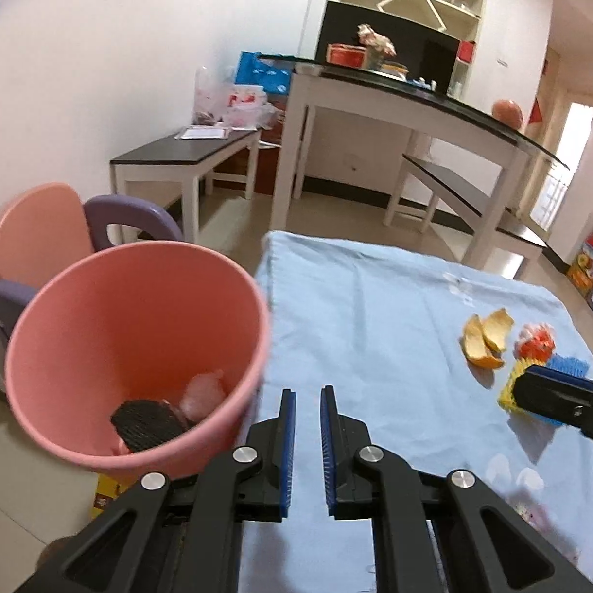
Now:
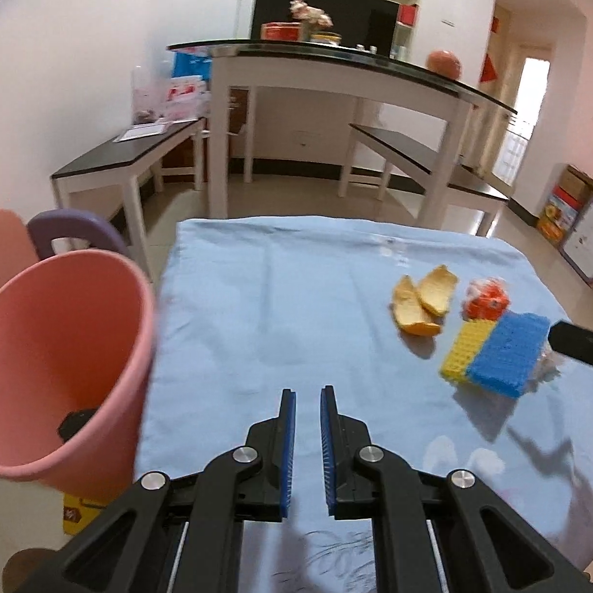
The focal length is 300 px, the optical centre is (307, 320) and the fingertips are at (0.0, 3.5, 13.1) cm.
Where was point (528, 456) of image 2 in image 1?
[561, 478]
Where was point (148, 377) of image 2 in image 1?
[261, 379]
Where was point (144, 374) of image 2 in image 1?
[259, 375]
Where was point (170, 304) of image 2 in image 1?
[272, 311]
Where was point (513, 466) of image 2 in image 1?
[550, 485]
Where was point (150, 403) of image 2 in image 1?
[263, 404]
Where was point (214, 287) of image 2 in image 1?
[312, 302]
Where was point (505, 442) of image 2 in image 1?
[545, 464]
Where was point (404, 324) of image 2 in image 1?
[473, 357]
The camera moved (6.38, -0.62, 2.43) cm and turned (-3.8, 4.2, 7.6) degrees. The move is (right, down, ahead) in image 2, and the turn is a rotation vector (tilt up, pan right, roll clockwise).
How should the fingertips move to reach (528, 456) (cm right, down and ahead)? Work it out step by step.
Match in image 1: (561, 478)
Lens distortion: too large to triangulate
Estimated depth ≈ 17.9 cm
Right of the camera ≈ 18.4 cm
Down from the camera ≈ 11.4 cm
Offset = (right, down, depth) - fingertips = (18.4, 11.4, 17.9) - (0.0, 3.5, 13.1) = (18.4, 7.9, 4.8) cm
Would closing now pinch that exact spot? no
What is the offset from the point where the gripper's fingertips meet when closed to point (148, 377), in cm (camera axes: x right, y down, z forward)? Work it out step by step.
Match in image 1: (261, 379)
Lens distortion: too large to triangulate
Estimated depth ≈ 18.0 cm
Right of the camera ≈ -10.7 cm
Down from the camera ≈ 3.9 cm
Offset = (right, down, depth) - fingertips = (-10.7, 3.9, 18.0) - (0.0, 3.5, 13.1) = (-10.7, 0.4, 4.9) cm
Would closing now pinch that exact spot? no
